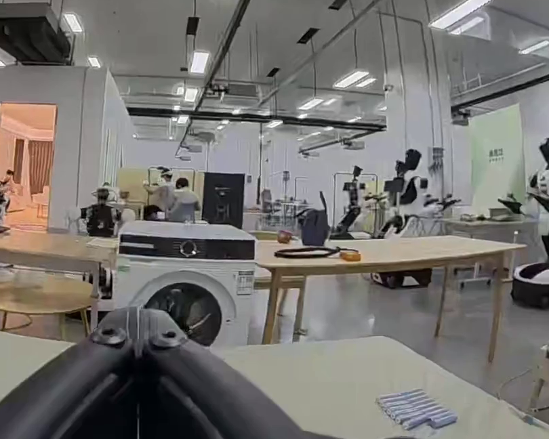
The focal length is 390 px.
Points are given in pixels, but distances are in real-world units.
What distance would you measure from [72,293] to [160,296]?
2.086 ft

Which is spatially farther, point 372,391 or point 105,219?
point 105,219

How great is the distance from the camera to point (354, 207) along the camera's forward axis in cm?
698.2

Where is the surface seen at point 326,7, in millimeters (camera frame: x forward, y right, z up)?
(8101, 1482, 4700)

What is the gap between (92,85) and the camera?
5788mm

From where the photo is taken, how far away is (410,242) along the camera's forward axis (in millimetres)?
2588

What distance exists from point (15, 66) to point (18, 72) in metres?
0.140

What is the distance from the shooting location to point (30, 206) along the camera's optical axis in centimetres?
580.3

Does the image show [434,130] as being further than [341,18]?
No

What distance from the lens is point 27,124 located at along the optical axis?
18.471 ft

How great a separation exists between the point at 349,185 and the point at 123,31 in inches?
251.07

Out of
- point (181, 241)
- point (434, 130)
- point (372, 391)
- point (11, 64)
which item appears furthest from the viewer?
point (434, 130)

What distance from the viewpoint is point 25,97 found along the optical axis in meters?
5.351

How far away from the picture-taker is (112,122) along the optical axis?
6771 millimetres

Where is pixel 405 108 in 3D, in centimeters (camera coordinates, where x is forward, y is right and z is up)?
(672.7, 246.7, 184.2)

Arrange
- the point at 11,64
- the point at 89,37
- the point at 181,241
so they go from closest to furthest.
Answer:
the point at 181,241, the point at 11,64, the point at 89,37

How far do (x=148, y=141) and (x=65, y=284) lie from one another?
22.341 feet

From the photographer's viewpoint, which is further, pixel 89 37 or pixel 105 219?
pixel 89 37

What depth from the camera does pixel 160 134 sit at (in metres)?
8.290

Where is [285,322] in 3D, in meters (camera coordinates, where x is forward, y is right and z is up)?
(3.347, 0.131, -0.887)

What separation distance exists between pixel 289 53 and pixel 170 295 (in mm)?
9213

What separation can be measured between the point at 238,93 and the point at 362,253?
24.026 ft

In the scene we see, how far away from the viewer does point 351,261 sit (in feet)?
6.043
